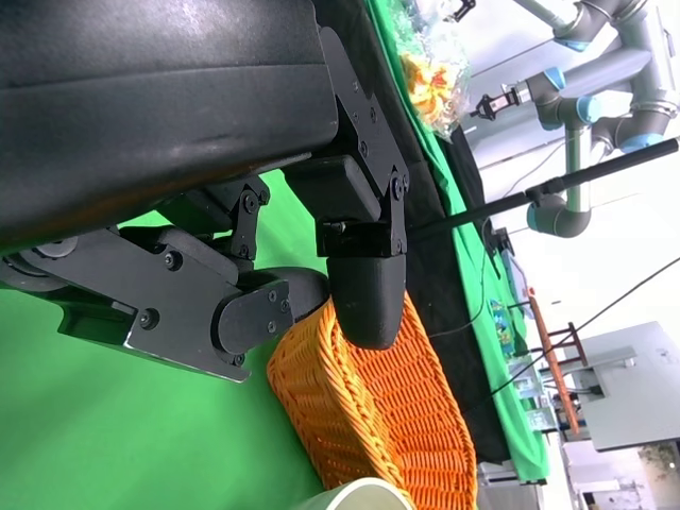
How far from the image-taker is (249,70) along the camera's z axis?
0.068 metres

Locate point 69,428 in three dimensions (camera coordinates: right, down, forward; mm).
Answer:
(-136, 85, 201)

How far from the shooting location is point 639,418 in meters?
1.237

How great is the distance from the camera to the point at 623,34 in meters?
1.358

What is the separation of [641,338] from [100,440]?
5.797 feet

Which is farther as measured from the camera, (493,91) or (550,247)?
(550,247)

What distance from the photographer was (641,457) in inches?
211.42

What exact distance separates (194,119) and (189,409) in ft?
0.814

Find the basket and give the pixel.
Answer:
(371, 414)

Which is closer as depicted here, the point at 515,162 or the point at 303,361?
the point at 303,361

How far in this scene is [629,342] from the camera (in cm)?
150.1

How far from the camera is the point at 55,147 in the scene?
0.047 m

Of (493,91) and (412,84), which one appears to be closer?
(412,84)

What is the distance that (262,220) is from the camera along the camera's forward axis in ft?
1.309

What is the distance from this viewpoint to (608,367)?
4.784 feet

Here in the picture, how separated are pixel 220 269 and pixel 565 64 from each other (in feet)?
5.904

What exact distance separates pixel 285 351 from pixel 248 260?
0.708 feet

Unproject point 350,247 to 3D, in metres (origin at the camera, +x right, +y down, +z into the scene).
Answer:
(0.001, -0.003, 0.136)
